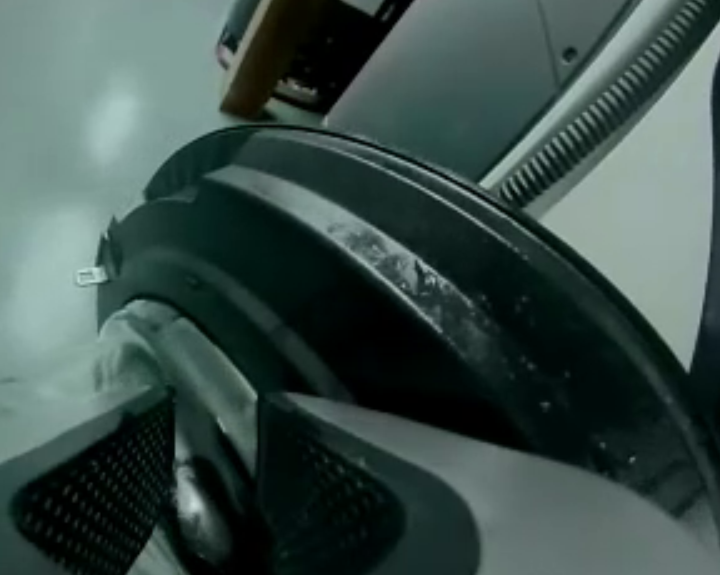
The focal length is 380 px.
### Report the depth value at point (1, 88). I need it in mm.
622

### Need depth of point (23, 88) from the camera. I need it in mm.
675

### How far into the scene is point (141, 143), counting from the camera? I need it in mm.
873

### What's the depth of point (248, 111) in this frame? I need it in mm.
1178

